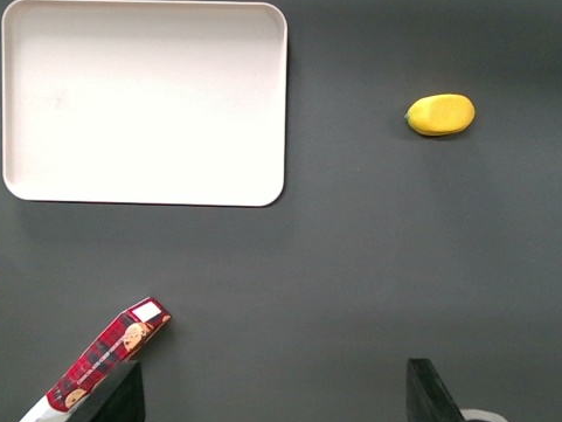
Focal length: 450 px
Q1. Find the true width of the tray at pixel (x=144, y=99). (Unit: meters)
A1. Something like 0.376m.

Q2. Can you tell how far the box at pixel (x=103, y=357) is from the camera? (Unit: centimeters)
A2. The depth is 55.2cm.

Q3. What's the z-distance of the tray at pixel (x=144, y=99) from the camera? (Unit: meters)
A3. Roughly 0.613m.

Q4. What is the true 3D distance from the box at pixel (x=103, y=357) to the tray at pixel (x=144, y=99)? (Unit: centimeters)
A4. They're about 33.7cm apart.

